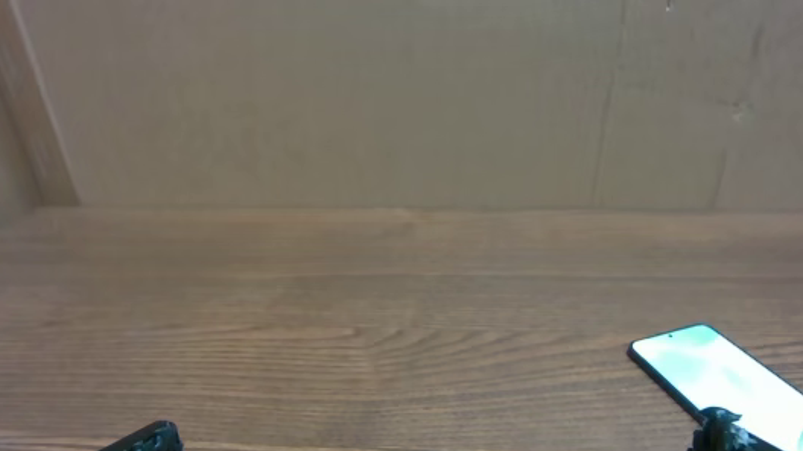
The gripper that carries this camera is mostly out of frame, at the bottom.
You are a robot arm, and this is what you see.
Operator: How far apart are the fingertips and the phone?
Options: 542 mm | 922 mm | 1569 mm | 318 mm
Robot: 318 mm
